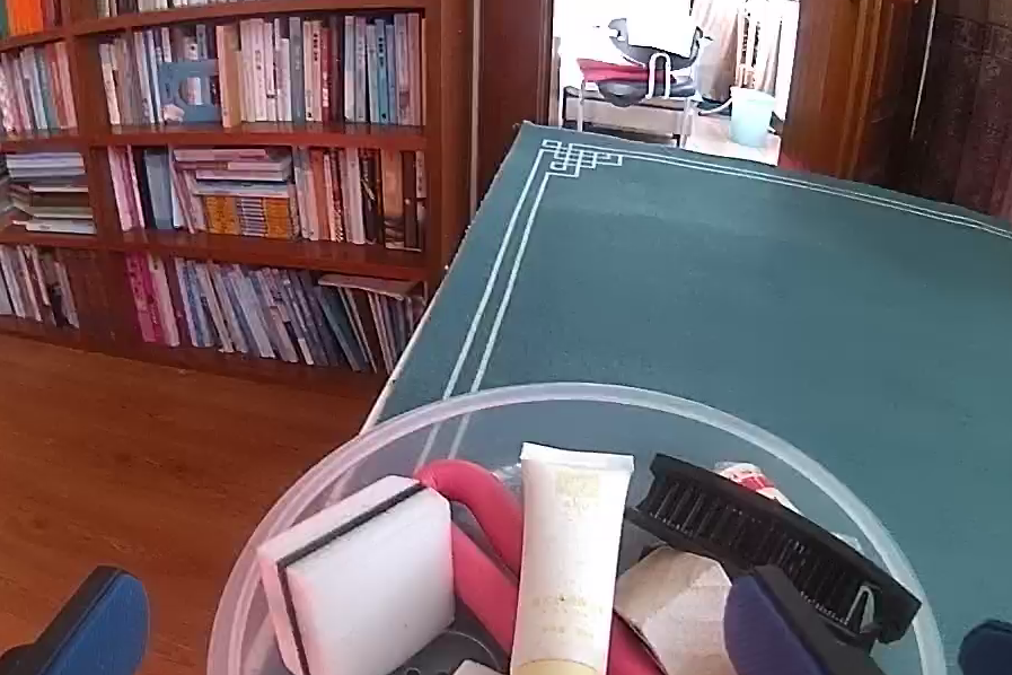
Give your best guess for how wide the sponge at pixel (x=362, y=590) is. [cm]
6
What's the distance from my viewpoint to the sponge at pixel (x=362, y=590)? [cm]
18
